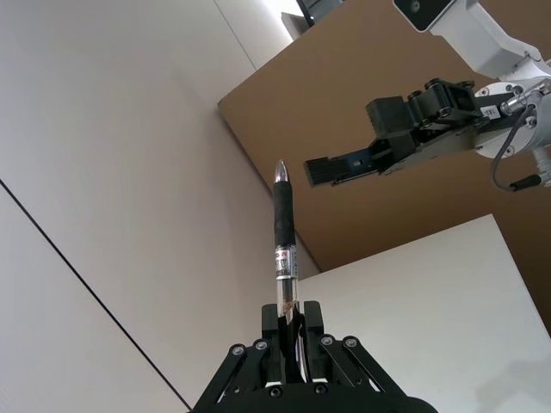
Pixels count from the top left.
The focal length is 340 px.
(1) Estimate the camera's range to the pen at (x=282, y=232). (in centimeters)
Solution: 18.7
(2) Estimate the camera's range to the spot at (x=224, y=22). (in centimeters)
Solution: 103.3
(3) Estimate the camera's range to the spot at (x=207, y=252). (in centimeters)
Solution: 69.8
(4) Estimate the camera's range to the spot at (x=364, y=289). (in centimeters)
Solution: 71.7
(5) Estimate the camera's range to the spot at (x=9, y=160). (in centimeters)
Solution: 47.0
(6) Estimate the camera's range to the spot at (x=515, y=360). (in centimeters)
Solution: 42.7
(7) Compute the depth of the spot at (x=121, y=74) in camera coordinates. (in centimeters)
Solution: 65.9
